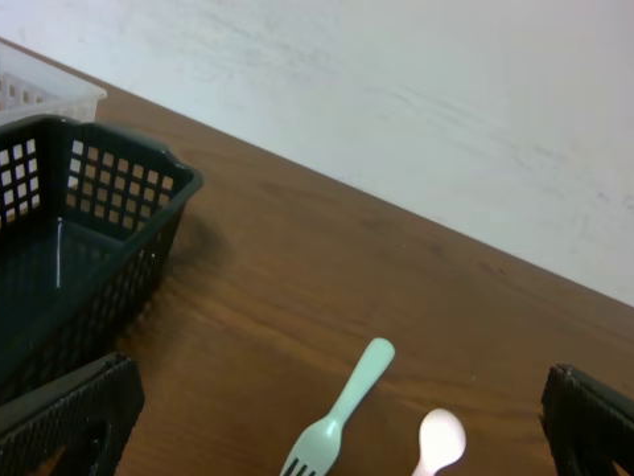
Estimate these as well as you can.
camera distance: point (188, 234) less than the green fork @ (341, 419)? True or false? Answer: False
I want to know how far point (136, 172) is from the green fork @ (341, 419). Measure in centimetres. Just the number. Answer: 24.4
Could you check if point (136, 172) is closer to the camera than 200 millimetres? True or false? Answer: False
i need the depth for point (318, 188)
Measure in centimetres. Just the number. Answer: 58.5
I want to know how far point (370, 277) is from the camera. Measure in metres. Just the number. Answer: 0.449
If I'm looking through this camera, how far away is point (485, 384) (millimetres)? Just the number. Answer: 370
